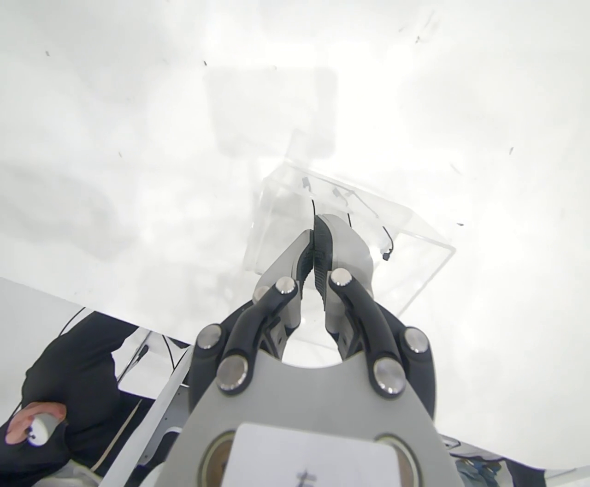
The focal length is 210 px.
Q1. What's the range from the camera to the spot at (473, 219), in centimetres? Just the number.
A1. 13.4

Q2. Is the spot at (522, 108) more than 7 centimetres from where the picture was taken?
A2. Yes.

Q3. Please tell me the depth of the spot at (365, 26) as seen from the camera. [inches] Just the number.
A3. 3.7

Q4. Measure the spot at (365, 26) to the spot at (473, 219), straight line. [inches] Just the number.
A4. 4.9

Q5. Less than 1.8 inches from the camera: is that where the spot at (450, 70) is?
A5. No.

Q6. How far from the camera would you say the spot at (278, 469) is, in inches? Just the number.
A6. 1.8

